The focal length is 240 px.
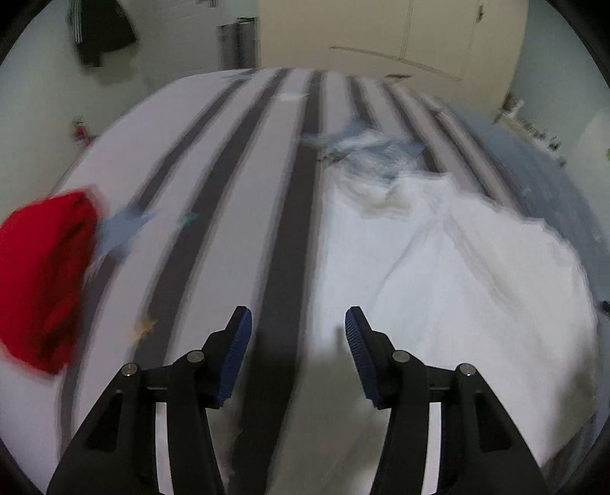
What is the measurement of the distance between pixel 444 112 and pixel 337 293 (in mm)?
704

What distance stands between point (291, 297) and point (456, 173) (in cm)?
36.7

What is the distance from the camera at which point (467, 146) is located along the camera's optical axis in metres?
0.412

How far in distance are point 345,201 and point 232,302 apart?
159 millimetres

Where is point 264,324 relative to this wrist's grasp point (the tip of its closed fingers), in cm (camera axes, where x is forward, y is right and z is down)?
(4.5, -2.6, 2.3)

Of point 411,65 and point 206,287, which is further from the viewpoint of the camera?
point 411,65

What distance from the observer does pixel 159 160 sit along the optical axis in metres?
0.308

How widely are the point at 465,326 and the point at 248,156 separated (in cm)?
33.7

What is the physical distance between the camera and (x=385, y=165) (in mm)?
309

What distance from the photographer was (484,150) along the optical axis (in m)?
0.425

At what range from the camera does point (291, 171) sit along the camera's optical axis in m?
0.290

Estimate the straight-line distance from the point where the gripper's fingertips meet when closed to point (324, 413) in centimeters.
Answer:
8.3

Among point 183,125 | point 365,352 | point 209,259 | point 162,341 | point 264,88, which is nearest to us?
point 365,352

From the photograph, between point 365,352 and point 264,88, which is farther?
point 264,88

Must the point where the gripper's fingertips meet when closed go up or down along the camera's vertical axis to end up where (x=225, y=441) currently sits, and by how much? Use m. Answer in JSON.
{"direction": "down", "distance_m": 0.103}

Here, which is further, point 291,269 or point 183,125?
point 183,125

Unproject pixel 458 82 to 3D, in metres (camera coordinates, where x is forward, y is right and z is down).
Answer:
(0.821, 0.903, -0.955)

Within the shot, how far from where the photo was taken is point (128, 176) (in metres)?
0.285

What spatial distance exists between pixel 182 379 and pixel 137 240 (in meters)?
0.214

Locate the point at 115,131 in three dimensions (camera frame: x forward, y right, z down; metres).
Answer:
(0.397, -0.465, -0.306)

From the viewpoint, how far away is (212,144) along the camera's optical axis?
0.330 metres

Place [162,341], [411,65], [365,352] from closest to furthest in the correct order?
[365,352] < [162,341] < [411,65]

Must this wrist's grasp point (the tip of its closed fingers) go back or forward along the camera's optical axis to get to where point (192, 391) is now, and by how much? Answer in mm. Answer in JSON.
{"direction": "back", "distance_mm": 71}

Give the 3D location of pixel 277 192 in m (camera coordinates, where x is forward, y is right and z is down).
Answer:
(0.265, -0.024, -0.068)

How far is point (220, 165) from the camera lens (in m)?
0.295

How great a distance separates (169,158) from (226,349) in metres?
0.342

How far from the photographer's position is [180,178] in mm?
278
